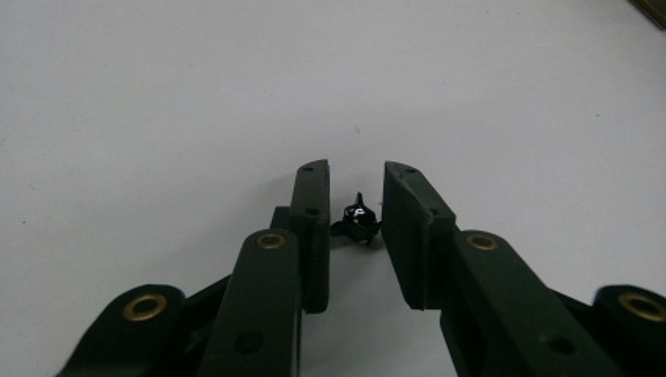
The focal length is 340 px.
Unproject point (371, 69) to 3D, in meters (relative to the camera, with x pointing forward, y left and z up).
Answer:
(0.148, -0.017, 0.052)

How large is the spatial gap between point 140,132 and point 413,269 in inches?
4.09

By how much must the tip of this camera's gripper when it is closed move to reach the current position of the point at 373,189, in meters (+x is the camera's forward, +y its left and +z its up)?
(0.008, -0.005, 0.007)

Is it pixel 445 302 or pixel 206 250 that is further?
pixel 206 250

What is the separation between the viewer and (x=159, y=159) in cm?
11.7

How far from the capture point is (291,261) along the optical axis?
0.066 metres

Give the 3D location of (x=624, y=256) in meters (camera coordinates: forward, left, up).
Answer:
(0.122, -0.105, -0.025)

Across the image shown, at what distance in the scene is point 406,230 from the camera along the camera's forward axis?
86mm

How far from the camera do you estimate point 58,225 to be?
10.3cm

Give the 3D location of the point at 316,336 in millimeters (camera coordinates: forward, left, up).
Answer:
(98, 5, -43)

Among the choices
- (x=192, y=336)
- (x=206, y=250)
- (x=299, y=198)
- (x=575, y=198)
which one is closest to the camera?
(x=192, y=336)

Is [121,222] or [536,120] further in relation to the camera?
[536,120]

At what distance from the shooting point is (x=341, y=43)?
0.504 ft

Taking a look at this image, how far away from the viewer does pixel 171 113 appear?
12.6 cm

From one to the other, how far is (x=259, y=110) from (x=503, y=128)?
0.100m

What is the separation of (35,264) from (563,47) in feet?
0.771

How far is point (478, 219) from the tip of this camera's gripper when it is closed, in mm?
43

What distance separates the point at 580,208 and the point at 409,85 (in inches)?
3.25

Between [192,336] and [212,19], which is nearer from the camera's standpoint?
[192,336]

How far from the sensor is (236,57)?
0.142m

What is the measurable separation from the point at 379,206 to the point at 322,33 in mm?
87

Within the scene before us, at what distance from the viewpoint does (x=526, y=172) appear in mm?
134

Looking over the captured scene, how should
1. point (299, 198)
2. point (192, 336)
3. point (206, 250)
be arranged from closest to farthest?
point (192, 336) < point (299, 198) < point (206, 250)

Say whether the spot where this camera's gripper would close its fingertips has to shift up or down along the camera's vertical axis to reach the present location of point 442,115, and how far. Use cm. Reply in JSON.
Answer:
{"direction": "up", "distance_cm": 3.8}

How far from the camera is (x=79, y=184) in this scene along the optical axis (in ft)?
0.358

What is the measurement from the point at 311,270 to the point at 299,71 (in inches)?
3.69

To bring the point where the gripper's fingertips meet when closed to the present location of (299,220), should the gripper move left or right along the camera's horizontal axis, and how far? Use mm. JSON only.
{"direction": "left", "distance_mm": 17}
